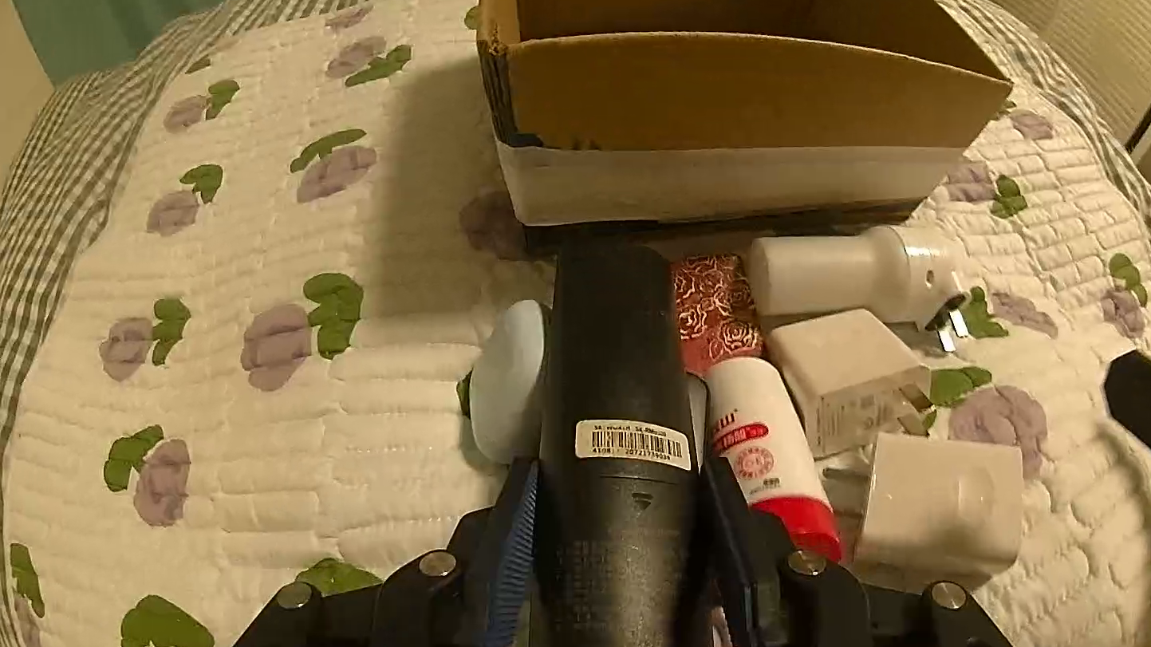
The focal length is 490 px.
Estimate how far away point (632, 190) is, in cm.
17.2
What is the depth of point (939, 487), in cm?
11.8
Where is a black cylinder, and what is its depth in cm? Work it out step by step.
Pixel: (619, 488)
Edges: (541, 487), (700, 487)
Apparent size = 700 - 541 = 159 px
Actual size ≈ 3.6 cm
Depth = focal length · actual size / apparent size = 490 · 3.6 / 159 = 11.1 cm
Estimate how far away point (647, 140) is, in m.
0.15
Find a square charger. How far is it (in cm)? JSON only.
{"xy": [854, 384], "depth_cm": 14.9}
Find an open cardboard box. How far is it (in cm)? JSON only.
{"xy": [719, 121], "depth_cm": 14.7}
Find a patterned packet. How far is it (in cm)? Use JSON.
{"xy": [715, 313], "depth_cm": 19.3}
